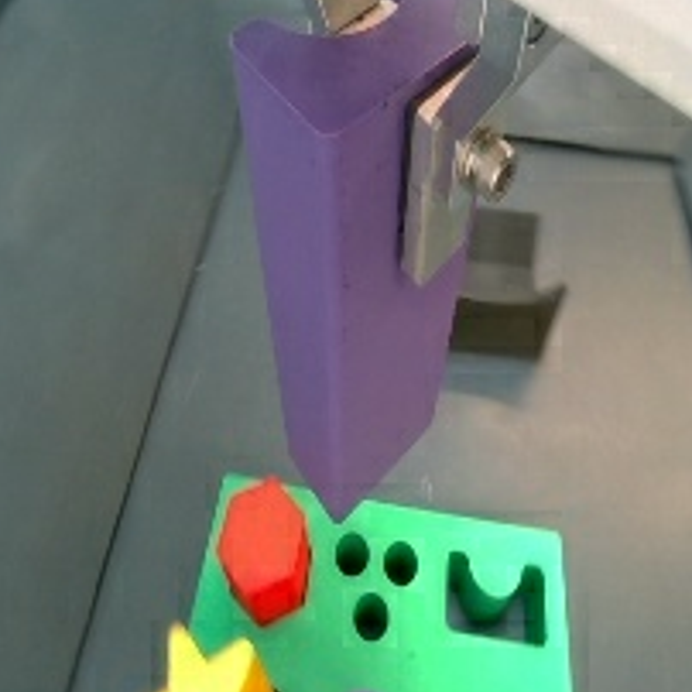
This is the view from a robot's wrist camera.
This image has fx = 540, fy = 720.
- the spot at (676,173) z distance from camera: 58 cm
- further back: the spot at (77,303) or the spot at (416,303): the spot at (77,303)
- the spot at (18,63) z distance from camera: 42 cm
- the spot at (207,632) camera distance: 33 cm
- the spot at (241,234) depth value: 54 cm
